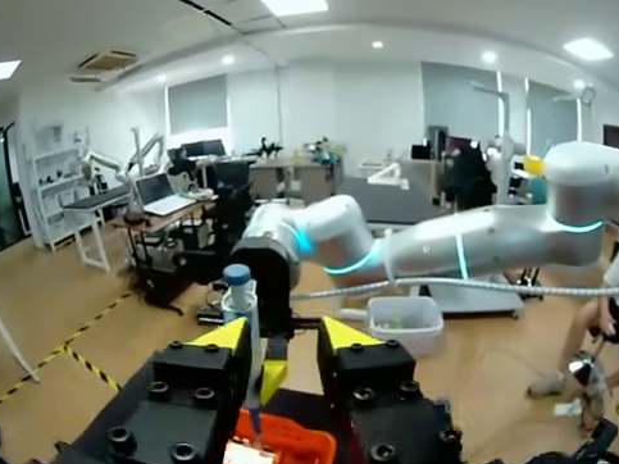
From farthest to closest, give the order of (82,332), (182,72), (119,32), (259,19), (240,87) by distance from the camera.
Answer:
(240,87) → (182,72) → (259,19) → (119,32) → (82,332)

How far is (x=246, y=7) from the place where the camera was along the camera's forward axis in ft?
6.649

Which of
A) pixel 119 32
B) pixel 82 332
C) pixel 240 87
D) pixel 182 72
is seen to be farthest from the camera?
pixel 240 87

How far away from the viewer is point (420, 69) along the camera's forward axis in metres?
3.934

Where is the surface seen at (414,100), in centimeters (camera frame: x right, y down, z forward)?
(189.9, -225.7, 413.1)

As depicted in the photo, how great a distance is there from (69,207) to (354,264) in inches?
124.59

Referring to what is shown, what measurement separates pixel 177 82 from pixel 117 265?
414.2cm

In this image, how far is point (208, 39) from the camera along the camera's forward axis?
2765 millimetres

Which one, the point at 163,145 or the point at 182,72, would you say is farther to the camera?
the point at 182,72

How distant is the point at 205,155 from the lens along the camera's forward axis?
5.153 m

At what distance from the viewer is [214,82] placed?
15.437 feet

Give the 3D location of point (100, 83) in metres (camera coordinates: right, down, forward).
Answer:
(-3.637, -2.611, 3.206)

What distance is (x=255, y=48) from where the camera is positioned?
3.178m

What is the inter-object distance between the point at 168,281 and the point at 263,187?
6.627 feet

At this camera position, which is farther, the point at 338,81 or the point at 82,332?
the point at 338,81

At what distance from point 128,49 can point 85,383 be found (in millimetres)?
3687

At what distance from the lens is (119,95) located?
3937 mm

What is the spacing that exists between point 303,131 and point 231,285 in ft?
15.760

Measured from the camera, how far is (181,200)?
1.955 m

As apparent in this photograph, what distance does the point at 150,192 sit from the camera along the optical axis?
1.838 m

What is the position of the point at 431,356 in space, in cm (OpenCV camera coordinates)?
(75.5, 76.2, 142.0)

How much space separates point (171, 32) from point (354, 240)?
134.72 inches

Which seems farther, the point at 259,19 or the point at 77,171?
the point at 77,171
